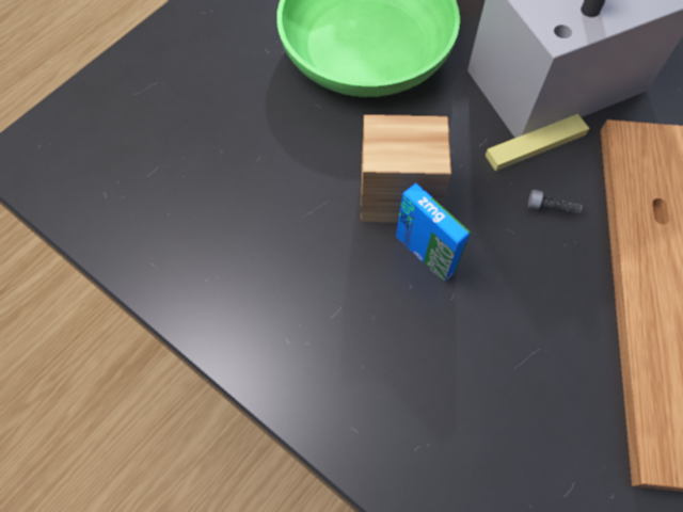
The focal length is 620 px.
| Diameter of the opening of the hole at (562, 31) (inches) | 0.4 in |
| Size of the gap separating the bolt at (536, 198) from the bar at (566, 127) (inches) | 1.0 in |
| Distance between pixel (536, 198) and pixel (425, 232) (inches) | 3.2 in |
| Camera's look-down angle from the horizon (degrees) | 64° |
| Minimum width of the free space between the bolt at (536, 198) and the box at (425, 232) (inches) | 2.5 in |
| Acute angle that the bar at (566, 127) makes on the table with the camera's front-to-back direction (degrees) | 66° |
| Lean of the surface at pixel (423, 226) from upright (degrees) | 0° |
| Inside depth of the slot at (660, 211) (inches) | 0.3 in |
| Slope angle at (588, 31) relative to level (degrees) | 0° |
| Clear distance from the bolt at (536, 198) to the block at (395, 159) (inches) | 2.2 in |
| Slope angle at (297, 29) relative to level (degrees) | 44° |
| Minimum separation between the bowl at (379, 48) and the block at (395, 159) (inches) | 1.6 in |
